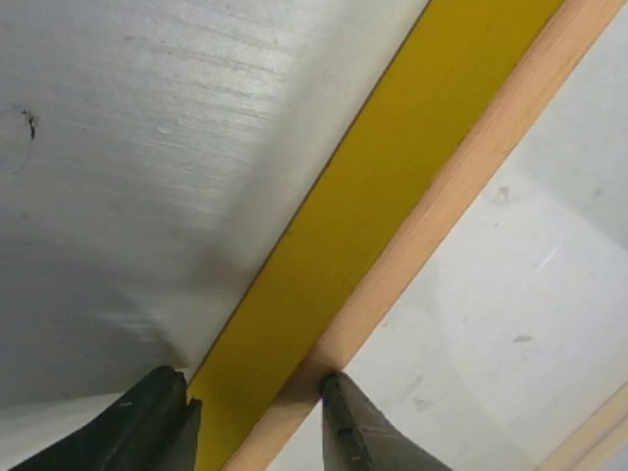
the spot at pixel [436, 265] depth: 18.1 cm
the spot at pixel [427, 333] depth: 20.6 cm
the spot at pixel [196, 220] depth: 12.1 cm
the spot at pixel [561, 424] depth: 37.5 cm
